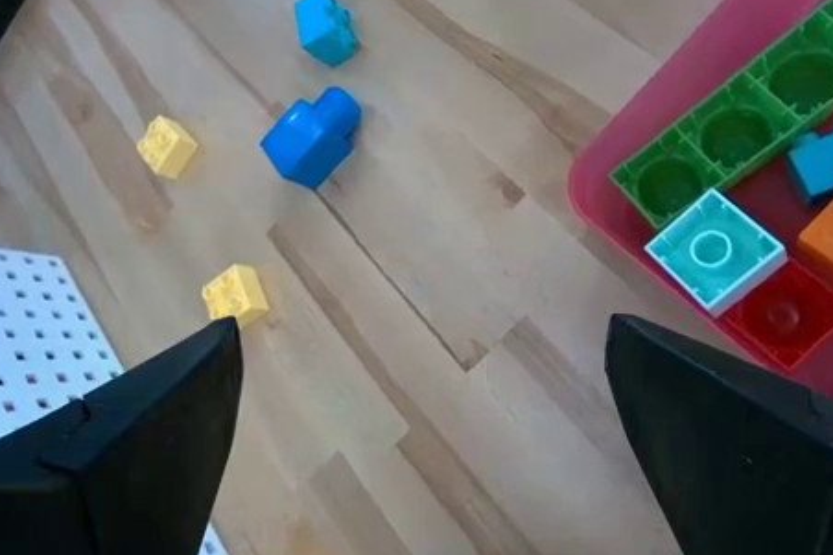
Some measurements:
<question>From which side should air be blown at the green block at (771, 78) to move it toward the photo's middle, right or left? Return JSON.</question>
<answer>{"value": "right"}</answer>
<question>If the green block at (771, 78) is tapped gently on its right side as the camera sees it, so it shifts a bit, are the lighter blue block at (327, 28) and the green block at (771, 78) closer together or further apart afterwards? Return JSON.</question>
<answer>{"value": "closer together"}</answer>
<question>Suppose the lens is sharp at the distance of the lighter blue block at (327, 28). Is the green block at (771, 78) blurry from being in front of the focus or behind the focus? Return JSON.</question>
<answer>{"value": "in front of the focus"}</answer>
<question>Pulled directly away from the camera, would the green block at (771, 78) lead the way ahead of the lighter blue block at (327, 28)? Return JSON.</question>
<answer>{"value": "no"}</answer>
